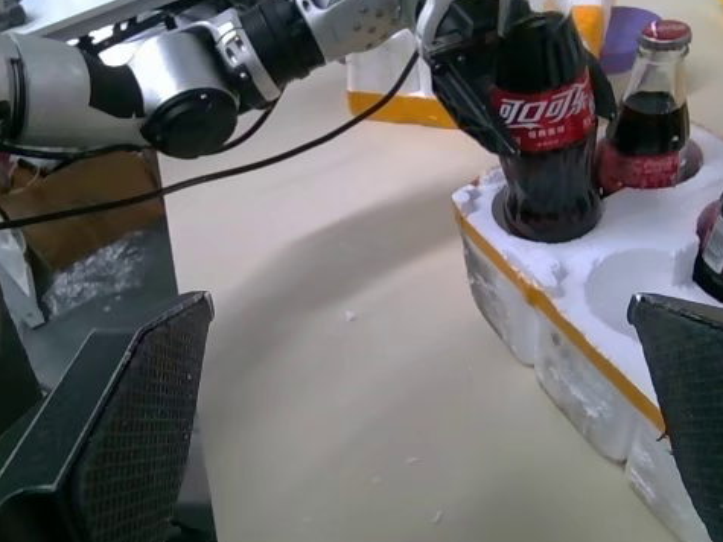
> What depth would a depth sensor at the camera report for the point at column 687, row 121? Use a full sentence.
Measured from the camera, the point at column 687, row 121 is 14.5 inches away.
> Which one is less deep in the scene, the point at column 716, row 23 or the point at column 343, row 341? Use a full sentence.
Of the point at column 716, row 23 and the point at column 343, row 341, the camera is closer to the point at column 343, row 341.
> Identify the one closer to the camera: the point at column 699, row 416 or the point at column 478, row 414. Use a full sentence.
Between the point at column 699, row 416 and the point at column 478, row 414, the lens is nearest to the point at column 699, row 416.
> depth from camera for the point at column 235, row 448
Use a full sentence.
The camera is separated from the point at column 235, row 448 by 16.2 inches.
